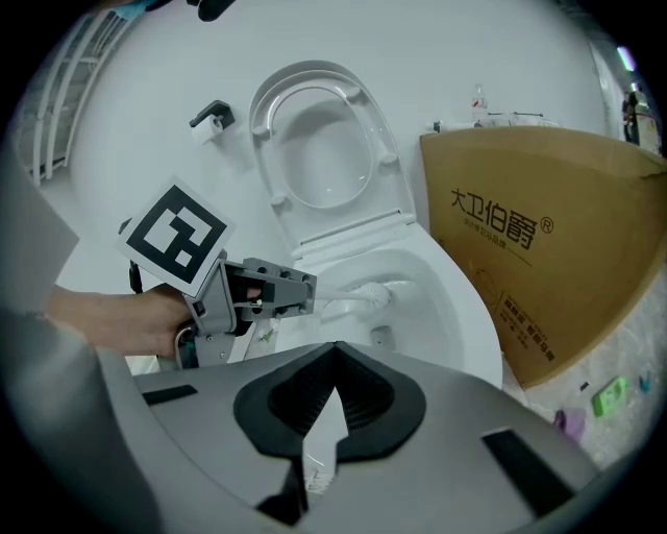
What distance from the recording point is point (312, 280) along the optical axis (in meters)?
0.22

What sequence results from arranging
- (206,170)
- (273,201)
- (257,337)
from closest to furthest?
(273,201), (206,170), (257,337)

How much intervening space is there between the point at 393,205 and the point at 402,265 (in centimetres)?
16.9

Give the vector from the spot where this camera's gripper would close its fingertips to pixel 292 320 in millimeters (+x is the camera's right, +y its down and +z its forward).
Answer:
(-78, 56, 186)

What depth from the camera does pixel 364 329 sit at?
478 mm

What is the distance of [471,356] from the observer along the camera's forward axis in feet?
0.44

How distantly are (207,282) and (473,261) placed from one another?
71.3 cm

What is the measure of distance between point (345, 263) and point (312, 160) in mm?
310

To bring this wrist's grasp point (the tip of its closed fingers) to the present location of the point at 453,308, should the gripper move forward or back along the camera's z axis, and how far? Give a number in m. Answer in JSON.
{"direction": "forward", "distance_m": 0.086}

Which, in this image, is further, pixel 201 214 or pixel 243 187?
pixel 243 187

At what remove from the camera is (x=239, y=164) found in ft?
1.94

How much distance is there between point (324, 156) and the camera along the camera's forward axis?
0.40 metres

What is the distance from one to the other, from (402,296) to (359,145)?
1.452 ft

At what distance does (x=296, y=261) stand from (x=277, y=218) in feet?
0.46

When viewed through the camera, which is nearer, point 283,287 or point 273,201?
point 283,287

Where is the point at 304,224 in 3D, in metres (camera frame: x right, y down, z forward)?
(-0.088, -0.116, 0.438)

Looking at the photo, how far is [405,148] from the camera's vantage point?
571 millimetres

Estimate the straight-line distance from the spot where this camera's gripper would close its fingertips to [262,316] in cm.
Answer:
8.7

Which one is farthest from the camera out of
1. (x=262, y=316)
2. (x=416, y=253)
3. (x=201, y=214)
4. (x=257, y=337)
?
(x=257, y=337)

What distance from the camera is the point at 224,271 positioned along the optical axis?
0.10 metres

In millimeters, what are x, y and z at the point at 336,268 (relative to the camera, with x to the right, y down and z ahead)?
(2, 9, 413)

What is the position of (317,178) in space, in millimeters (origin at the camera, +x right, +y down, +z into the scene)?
(-52, -247, 415)

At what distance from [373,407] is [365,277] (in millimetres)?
383

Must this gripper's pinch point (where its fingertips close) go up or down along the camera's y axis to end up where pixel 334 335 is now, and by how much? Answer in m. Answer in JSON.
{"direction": "down", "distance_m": 0.140}

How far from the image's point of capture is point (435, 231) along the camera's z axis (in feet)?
2.38

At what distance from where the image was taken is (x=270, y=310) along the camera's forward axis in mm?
167

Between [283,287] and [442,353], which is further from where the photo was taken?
[442,353]
